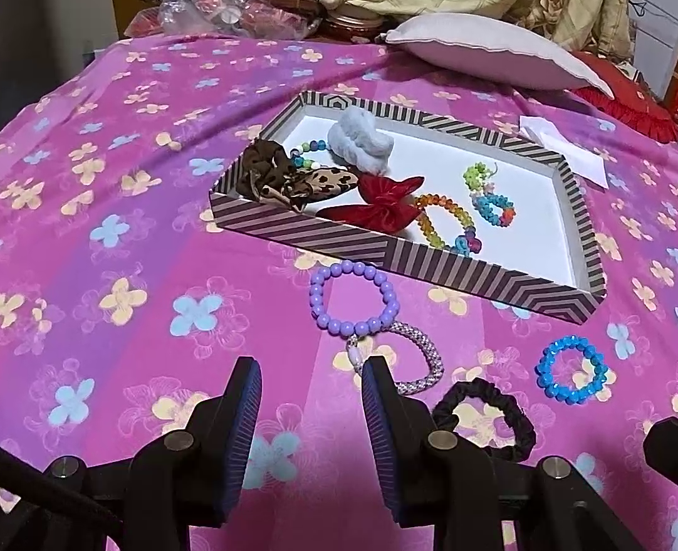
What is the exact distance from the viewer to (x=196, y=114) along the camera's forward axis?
45.7cm

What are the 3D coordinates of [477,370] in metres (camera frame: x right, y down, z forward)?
(0.096, 0.065, 0.247)

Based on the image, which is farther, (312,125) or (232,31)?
(232,31)

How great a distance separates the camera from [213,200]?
29.3cm

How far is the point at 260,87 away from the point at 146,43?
393 millimetres

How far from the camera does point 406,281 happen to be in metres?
0.295

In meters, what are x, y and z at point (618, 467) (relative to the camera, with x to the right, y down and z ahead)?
(0.202, 0.136, 0.196)

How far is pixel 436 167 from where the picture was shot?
1.309 feet

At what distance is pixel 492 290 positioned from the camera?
278 millimetres

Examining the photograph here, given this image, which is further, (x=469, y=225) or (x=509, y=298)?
(x=469, y=225)

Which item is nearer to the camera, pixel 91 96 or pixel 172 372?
pixel 172 372

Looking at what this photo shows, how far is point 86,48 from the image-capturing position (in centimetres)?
114.8

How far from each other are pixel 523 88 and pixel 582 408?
0.621 metres

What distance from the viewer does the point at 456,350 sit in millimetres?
257

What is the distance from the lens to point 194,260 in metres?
0.291

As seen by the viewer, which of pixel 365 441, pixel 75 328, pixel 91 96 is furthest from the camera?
pixel 91 96

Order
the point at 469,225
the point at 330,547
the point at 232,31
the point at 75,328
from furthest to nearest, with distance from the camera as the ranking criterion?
the point at 232,31, the point at 469,225, the point at 75,328, the point at 330,547

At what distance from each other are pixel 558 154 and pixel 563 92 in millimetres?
410

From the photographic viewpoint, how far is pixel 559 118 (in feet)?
1.774

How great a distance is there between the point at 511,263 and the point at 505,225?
1.89 inches

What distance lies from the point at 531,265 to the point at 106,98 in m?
0.649

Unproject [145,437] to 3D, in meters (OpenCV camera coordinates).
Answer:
(-0.115, 0.098, 0.196)

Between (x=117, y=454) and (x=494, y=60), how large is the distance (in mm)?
697
